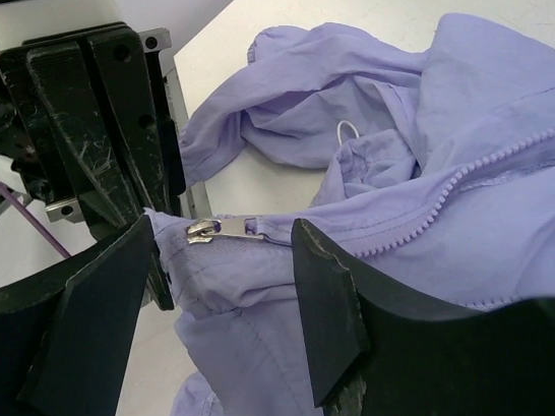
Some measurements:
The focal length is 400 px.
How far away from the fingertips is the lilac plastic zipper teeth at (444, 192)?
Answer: My estimate: 10.0cm.
